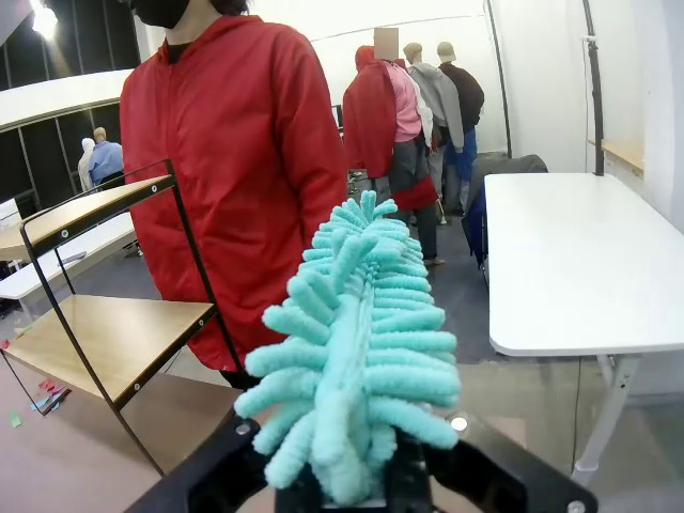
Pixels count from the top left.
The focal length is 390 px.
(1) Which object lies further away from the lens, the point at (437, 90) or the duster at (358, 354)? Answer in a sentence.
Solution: The point at (437, 90) is the farther one.
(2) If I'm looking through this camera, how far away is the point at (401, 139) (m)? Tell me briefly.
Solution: Depth: 2.12 m.
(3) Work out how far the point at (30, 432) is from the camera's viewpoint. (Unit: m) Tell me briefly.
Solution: 0.50 m from the camera.
